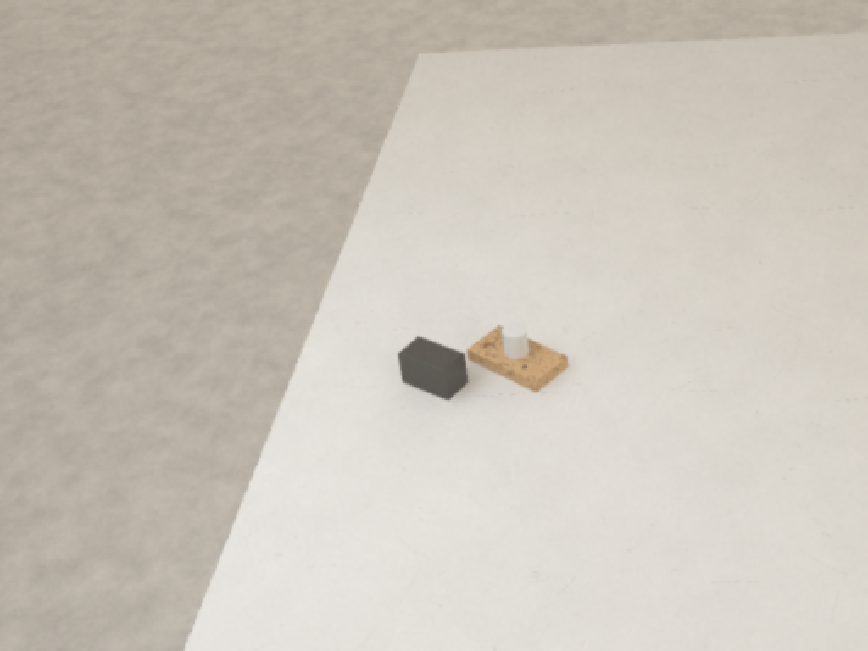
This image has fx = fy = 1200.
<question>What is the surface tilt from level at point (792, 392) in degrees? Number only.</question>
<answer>0</answer>
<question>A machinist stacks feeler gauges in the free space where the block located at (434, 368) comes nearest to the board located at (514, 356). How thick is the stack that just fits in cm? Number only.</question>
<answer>2.7</answer>
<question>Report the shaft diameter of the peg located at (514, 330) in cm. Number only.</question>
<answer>2.4</answer>
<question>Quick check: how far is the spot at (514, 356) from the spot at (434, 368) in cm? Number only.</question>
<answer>8.4</answer>
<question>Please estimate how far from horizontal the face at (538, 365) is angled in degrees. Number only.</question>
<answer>1</answer>
